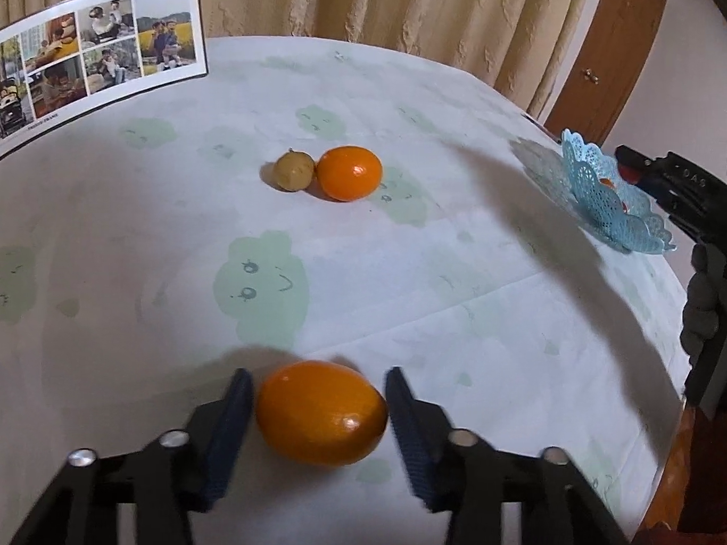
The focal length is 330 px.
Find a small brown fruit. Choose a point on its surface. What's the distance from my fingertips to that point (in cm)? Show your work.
Where the fingertips would meet: pixel (317, 376), depth ~ 13.1 cm
Small brown fruit: pixel (294, 170), depth ~ 18.8 cm
Ahead = object depth - fingertip depth = 18.8 - 13.1 = 5.7 cm
Right of the fingertips ~ -1.5 cm
Down from the fingertips ~ -10.8 cm
Straight-line distance = sqrt(ahead**2 + right**2 + down**2) = sqrt(5.7**2 + (-1.5)**2 + (-10.8)**2) = 12.3 cm
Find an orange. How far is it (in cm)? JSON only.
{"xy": [320, 412], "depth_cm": 9.5}
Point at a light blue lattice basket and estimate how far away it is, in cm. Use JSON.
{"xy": [592, 193], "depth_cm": 24.9}
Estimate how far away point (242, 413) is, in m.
0.10
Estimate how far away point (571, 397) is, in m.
0.14
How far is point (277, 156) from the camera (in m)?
0.22
